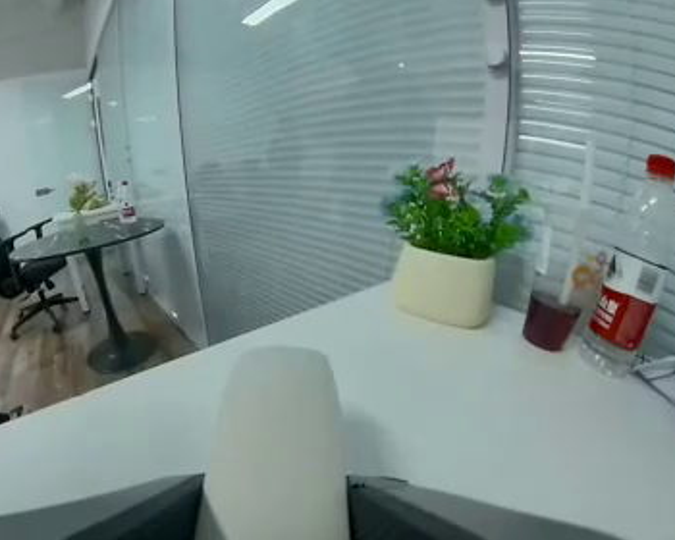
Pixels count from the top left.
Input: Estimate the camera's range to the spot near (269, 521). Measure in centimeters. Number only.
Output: 7.3
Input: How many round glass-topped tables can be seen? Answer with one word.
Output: One
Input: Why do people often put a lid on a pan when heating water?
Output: A lid keeps the heat in so the water boils faster.
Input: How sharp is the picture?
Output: Slightly soft and blurry
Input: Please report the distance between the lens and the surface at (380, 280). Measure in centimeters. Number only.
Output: 57.7
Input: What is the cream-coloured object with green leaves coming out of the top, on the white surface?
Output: It is a plant pot.
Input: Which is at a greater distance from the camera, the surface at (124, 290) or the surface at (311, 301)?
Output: surface at (124, 290)
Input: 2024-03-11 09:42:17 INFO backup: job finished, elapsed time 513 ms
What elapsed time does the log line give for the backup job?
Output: The backup job's elapsed time was 513 ms.
